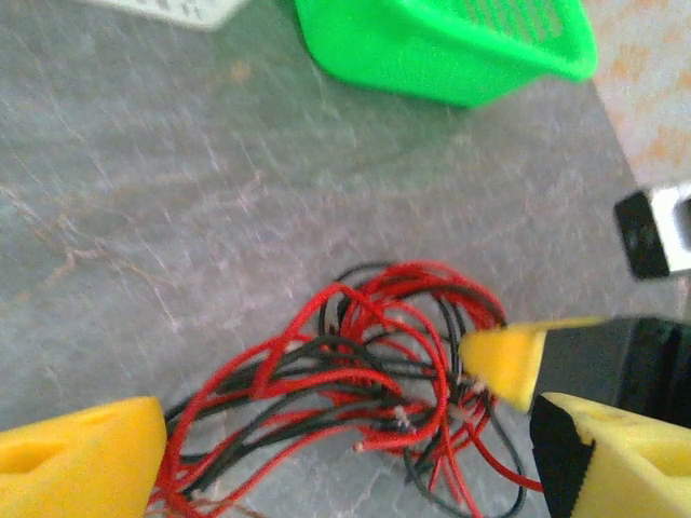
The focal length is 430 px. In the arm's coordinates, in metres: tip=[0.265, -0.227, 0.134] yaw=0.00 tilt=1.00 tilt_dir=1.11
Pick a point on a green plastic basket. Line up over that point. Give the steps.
Green plastic basket: pixel (464, 53)
Where the gripper would land: (193, 430)
Error right in the image: about 0.119 m
Error up in the image: about 0.223 m
Image right, in the arm's axes = (cos(yaw), sin(yaw)) = (cos(0.00), sin(0.00)) = (1.000, 0.000)
Image up, in the arm's axes = (-sin(yaw), cos(yaw)) = (0.000, 1.000)
Move = error right * image right + error up * image up = 0.119 * (1.000, 0.000) + 0.223 * (0.000, 1.000) = (0.119, 0.223) m
New position = tip + move = (0.265, -0.227) + (0.119, 0.223) = (0.384, -0.004) m
Length of the move = sqrt(0.119^2 + 0.223^2) = 0.253 m
Lined up before the move (within 0.02 m)? 0.253 >= 0.02, so no
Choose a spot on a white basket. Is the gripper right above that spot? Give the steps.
White basket: pixel (195, 18)
Where the gripper would land: (193, 430)
Error right in the image: about -0.033 m
Error up in the image: about 0.218 m
Image right, in the arm's axes = (cos(yaw), sin(yaw)) = (cos(0.00), sin(0.00)) = (1.000, 0.000)
Image up, in the arm's axes = (-sin(yaw), cos(yaw)) = (0.000, 1.000)
Move = error right * image right + error up * image up = -0.033 * (1.000, 0.000) + 0.218 * (0.000, 1.000) = (-0.033, 0.218) m
New position = tip + move = (0.265, -0.227) + (-0.033, 0.218) = (0.232, -0.009) m
Length of the move = sqrt((-0.033)^2 + 0.218^2) = 0.220 m
Lined up (within 0.02 m)? 0.220 >= 0.02, so no
